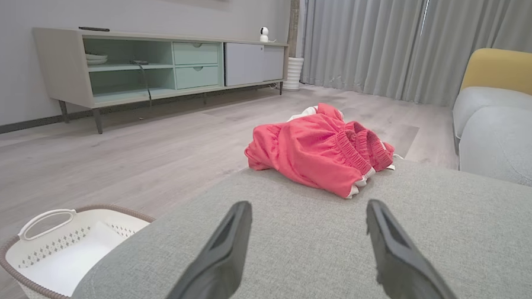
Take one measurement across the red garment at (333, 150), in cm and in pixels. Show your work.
Physical span ≈ 20.7 cm
Edges: (258, 126), (386, 167)
Span in the image = √((386 − 258)² + (167 − 126)²) = 134 px
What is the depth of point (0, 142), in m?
1.334
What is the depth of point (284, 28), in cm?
340.9
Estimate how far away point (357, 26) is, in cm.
358.6
